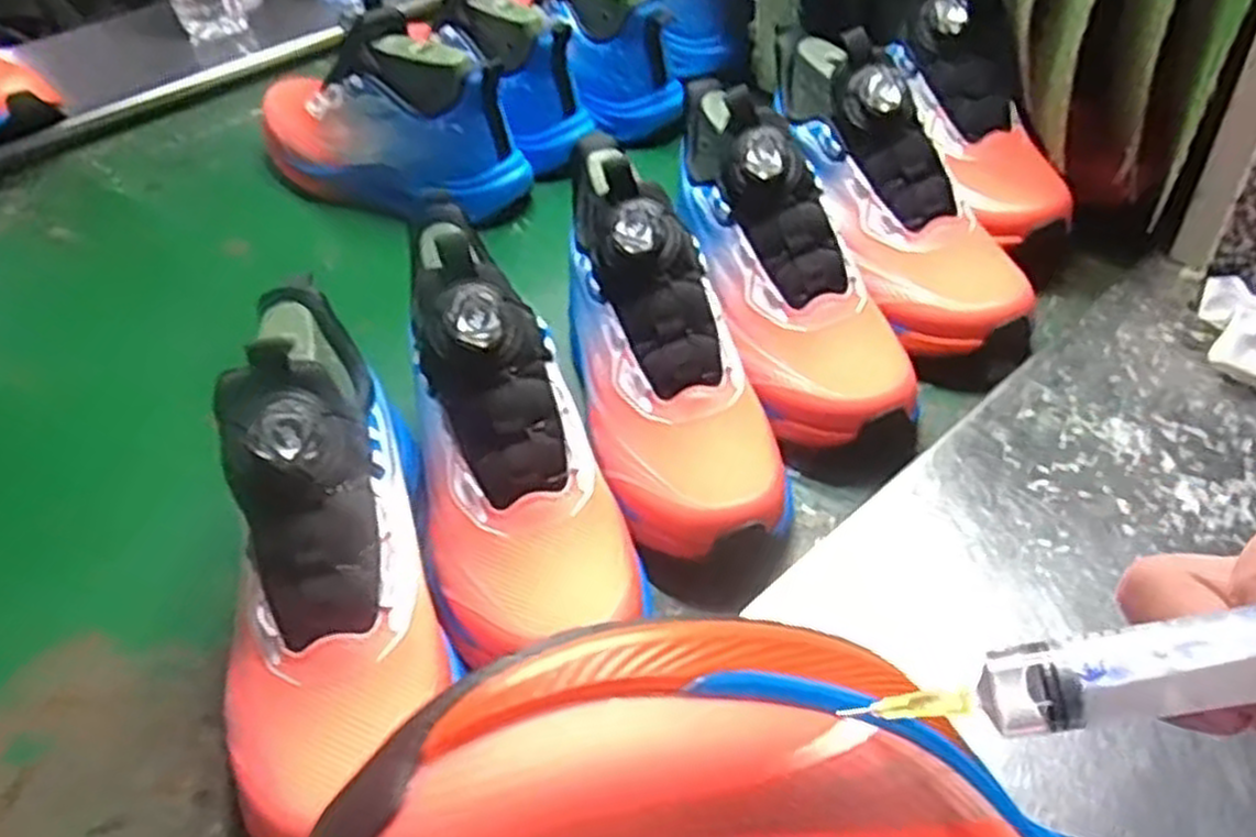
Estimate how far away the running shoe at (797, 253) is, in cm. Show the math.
Edges: (697, 83), (867, 449)
Physical size across the view ≈ 24.2 cm
Size in the image = sqrt((867 - 697)^2 + (449 - 83)^2) = 404 px
Focal length ≈ 870 px
Depth = focal length * physical size / size in the image = 870 * 24.2 / 404 = 52.1 cm
